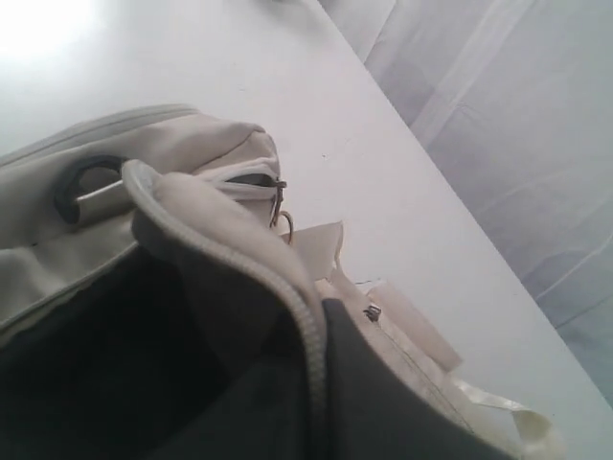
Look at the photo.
Pixel (563,38) — depth? Answer: Looks like 0.670m.
What's the camera depth reading for pixel (490,32)? Answer: Roughly 0.773m from the viewpoint.
From where the camera stands, is pixel (347,391) or pixel (595,163) closer? Answer: Pixel (347,391) is nearer.
Report the point-to-point distance between pixel (481,190) and pixel (533,83). Answer: About 0.182m.
Please tell me the depth of pixel (481,190) as seen from the camera. Answer: Roughly 0.796m.
